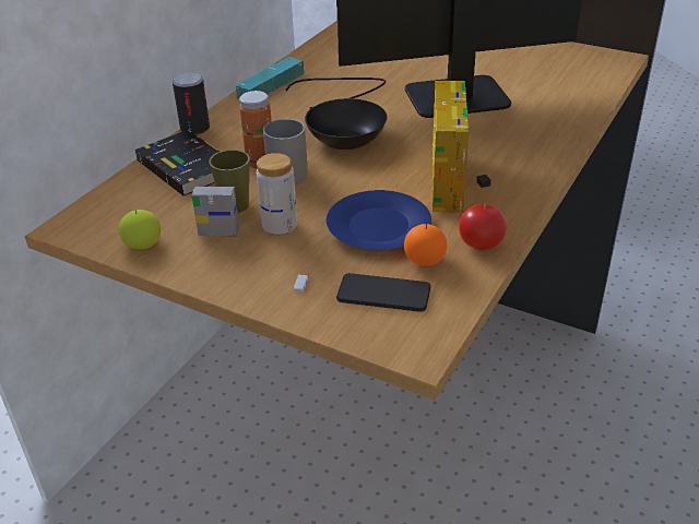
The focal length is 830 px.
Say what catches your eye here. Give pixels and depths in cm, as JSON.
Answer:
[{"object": "plate", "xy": [376, 218], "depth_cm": 155.0}, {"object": "can", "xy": [191, 103], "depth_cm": 178.1}, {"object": "mug", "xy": [288, 144], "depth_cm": 159.7}, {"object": "jar", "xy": [255, 123], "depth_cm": 164.2}]

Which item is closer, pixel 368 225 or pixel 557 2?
pixel 368 225

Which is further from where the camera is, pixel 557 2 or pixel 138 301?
pixel 138 301

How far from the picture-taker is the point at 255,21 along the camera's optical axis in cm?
243.0

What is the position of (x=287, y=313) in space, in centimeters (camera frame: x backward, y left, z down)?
(-134.8, 10.0, 8.4)

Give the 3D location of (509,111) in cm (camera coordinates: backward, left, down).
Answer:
(-188.2, -36.2, -34.0)

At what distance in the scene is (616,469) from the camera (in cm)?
224.9

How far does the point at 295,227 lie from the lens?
60.20 inches

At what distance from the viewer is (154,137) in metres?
2.178

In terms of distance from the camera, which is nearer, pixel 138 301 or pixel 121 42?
pixel 121 42

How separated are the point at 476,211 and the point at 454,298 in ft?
0.555

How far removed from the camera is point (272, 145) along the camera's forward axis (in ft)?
5.263

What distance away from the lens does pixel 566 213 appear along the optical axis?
97.69 inches

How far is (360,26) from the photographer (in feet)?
5.876

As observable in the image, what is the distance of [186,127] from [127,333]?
2.442 ft

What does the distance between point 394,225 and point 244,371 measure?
119.9cm

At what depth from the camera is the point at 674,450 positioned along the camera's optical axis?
90.45 inches

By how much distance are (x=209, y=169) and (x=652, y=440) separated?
147.7cm
